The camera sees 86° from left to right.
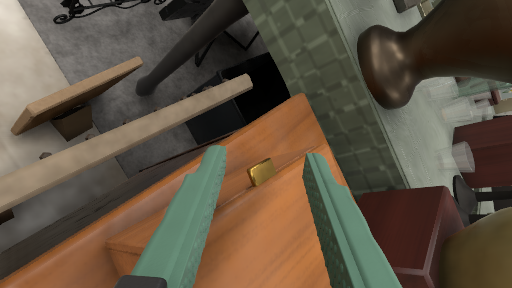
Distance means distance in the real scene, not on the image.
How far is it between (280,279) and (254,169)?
0.073 m

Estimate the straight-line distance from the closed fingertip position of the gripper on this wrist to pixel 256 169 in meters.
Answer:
0.024

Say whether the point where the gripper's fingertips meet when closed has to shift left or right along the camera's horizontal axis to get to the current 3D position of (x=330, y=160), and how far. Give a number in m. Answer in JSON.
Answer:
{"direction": "right", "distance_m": 0.061}

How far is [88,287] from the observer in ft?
0.651

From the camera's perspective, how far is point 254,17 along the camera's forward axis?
0.482 metres

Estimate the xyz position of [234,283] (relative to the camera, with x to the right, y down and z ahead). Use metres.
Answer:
(-0.012, 0.078, 0.156)

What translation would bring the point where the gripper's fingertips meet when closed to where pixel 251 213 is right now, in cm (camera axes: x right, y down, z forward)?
(-0.8, 3.3, 0.7)

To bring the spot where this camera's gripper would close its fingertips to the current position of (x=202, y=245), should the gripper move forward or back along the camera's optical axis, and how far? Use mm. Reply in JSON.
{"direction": "back", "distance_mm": 66}

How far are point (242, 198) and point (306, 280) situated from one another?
0.078 m

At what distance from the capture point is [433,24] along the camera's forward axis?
370mm

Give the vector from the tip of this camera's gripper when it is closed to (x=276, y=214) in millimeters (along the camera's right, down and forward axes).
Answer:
(9, 37, 21)

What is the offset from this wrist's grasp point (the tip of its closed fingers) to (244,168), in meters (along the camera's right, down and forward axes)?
(-0.018, 0.015, 0.129)

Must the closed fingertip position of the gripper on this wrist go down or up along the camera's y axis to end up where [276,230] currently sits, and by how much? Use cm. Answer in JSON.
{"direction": "down", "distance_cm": 4.7}

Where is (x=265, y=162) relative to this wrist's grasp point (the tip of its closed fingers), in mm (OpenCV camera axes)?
(1, 2, 30)

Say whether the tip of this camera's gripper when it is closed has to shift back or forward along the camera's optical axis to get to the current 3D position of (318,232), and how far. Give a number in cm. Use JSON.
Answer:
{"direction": "back", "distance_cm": 5.0}

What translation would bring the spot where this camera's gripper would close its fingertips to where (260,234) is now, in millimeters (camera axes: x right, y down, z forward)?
(-3, 47, 8)

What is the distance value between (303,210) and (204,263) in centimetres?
8.9

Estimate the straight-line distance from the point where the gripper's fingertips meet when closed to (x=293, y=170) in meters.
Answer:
0.049

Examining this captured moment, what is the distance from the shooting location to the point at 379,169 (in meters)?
0.469

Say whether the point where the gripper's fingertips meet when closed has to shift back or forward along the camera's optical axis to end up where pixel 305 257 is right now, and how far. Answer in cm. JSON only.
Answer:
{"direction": "forward", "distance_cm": 3.1}
